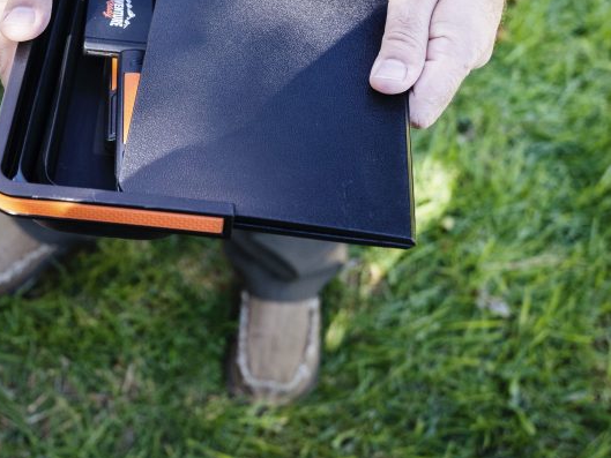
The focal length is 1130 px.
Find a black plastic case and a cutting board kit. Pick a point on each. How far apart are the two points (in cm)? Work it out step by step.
Black plastic case: at (75, 90), depth ~ 88.8 cm
Cutting board kit: at (210, 66), depth ~ 82.7 cm
Offset across the image ~ 10.8 cm
Depth offset = 88.8 - 82.7 = 6.1 cm
Total distance = sqrt(offset across the image**2 + depth offset**2) = sqrt(10.8**2 + 6.1**2) = 12.4 cm
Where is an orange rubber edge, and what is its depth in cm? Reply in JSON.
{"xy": [105, 214], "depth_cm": 76.2}
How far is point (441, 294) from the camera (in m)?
1.308
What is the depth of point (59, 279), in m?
1.287
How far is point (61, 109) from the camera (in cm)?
87.0
